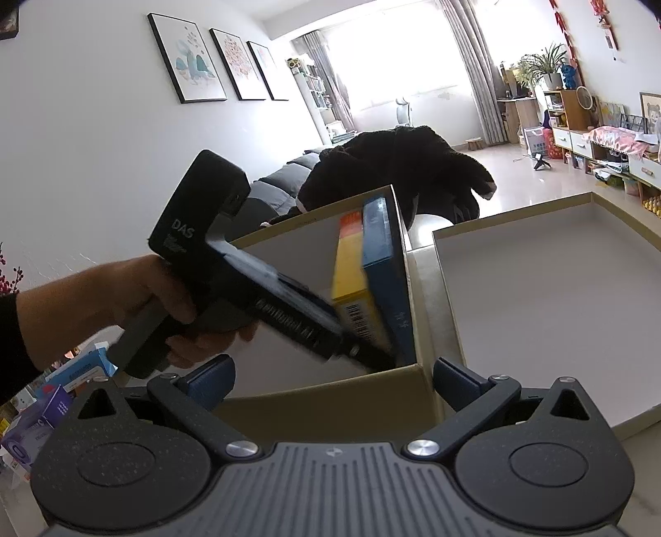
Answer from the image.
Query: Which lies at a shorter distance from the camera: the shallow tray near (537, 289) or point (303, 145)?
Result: the shallow tray near (537, 289)
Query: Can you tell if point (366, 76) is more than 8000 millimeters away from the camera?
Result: nope
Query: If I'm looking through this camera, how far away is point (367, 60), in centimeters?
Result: about 357.2 centimeters
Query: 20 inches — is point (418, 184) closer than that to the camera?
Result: nope
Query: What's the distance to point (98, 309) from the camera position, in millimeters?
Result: about 195 millimeters
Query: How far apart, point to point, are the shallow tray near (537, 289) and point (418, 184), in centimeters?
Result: about 66.7 centimeters
